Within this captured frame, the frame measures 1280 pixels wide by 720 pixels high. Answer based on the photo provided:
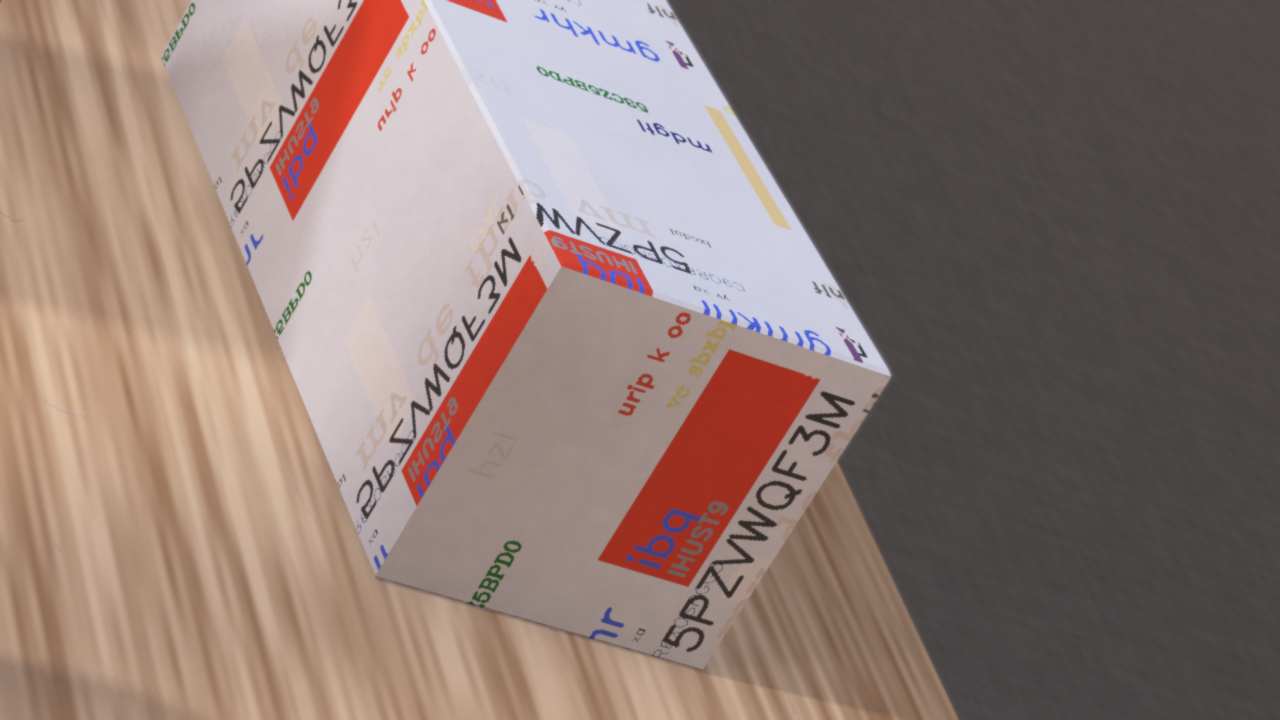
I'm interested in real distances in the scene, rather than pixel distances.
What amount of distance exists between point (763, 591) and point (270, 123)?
137mm

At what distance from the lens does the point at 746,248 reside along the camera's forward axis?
0.825 m

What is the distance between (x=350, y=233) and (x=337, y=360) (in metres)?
0.026

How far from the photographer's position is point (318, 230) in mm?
860

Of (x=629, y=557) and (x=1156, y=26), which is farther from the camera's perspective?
(x=1156, y=26)

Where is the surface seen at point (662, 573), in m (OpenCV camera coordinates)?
(0.004, 0.040, 0.821)

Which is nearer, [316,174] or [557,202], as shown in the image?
[557,202]

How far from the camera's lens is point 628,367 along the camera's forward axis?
2.597 ft

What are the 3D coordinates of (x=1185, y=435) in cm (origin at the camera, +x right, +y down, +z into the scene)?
(38.6, 5.3, 312.6)

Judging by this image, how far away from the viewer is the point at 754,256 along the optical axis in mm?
824

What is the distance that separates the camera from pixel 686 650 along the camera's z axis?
834mm

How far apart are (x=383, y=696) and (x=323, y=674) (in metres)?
0.012

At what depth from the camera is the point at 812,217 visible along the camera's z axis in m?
3.107

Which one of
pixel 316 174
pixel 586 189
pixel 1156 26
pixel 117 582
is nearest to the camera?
pixel 117 582

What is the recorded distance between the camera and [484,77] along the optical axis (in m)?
0.829

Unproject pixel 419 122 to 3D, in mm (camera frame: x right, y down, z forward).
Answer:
(-42, -45, 836)

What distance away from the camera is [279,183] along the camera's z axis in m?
0.881

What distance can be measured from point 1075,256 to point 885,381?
8.302 ft

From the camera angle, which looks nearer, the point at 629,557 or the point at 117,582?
the point at 117,582

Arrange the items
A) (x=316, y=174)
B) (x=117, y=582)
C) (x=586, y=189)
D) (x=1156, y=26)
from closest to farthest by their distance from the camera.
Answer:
(x=117, y=582) → (x=586, y=189) → (x=316, y=174) → (x=1156, y=26)

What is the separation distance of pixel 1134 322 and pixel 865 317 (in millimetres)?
344

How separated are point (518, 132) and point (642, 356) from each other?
0.053m

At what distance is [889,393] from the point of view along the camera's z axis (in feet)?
9.539
